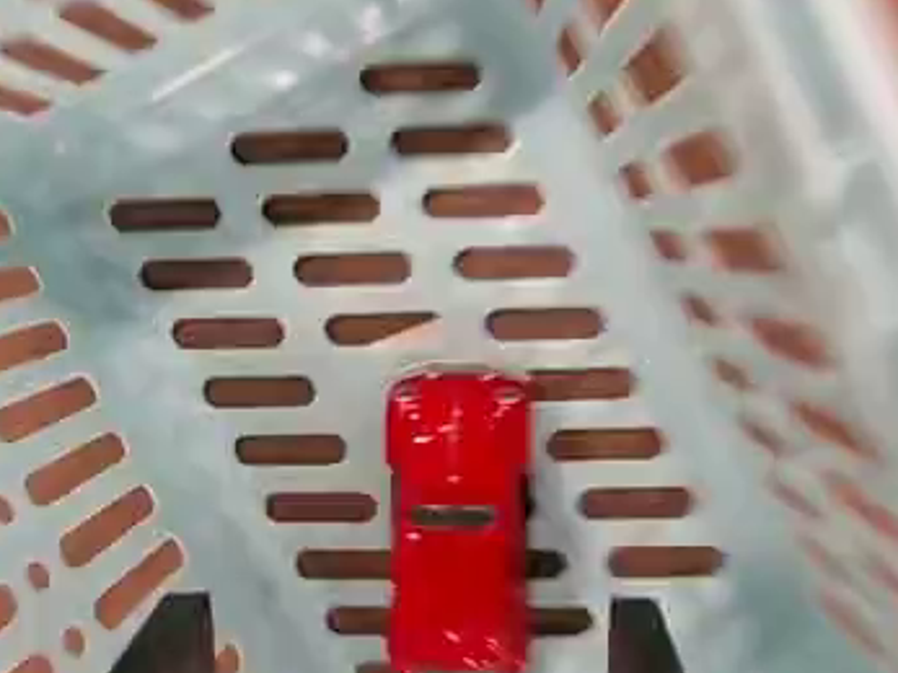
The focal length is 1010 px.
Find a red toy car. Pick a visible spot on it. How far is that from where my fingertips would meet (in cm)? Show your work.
Where the fingertips would meet: at (414, 637), depth: about 15.6 cm
Red toy car: at (459, 420), depth: about 30.6 cm
Ahead = object depth - fingertip depth = 30.6 - 15.6 = 15.0 cm
Right of the fingertips: about 0.6 cm
Down from the fingertips: about -1.8 cm
Straight-line distance = sqrt(ahead^2 + right^2 + down^2) = sqrt(15.0^2 + 0.6^2 + (-1.8)^2) = 15.1 cm
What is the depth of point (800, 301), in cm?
17.7
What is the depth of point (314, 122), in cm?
32.0
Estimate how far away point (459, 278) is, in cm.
32.2
